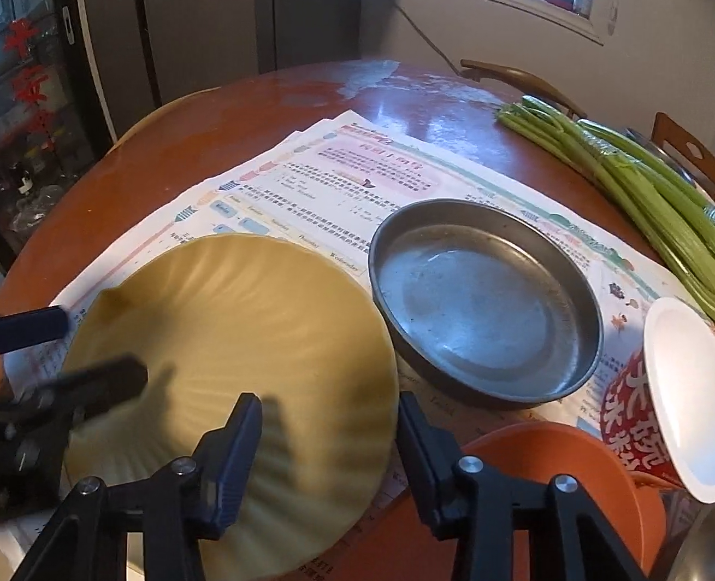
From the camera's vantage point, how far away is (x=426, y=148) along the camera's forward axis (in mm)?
296

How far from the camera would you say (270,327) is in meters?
0.147

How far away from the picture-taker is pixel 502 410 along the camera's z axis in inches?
5.26

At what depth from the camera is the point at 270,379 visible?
0.134 metres

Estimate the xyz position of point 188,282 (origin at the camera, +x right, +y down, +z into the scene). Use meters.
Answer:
(-0.084, -0.005, 0.152)

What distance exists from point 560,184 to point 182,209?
1.169 ft

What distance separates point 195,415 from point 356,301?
0.275 ft

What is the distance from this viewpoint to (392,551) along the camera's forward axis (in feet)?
0.282

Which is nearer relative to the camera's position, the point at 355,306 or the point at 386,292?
the point at 355,306

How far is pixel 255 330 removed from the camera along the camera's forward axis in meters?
0.146

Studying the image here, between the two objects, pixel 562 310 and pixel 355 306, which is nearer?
pixel 355 306

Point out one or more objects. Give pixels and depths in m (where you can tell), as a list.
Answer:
- red paper bowl [660, 401]
- yellow plate [234, 369]: 0.136 m
- orange plate [577, 472]
- steel pan [486, 308]: 0.177 m

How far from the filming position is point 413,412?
100 mm

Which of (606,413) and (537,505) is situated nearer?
(537,505)

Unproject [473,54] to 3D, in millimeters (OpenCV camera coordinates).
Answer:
(464, -911, 1001)

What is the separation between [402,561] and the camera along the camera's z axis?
88 millimetres

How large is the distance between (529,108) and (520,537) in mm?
466

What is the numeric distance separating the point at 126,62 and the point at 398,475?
1.435 meters
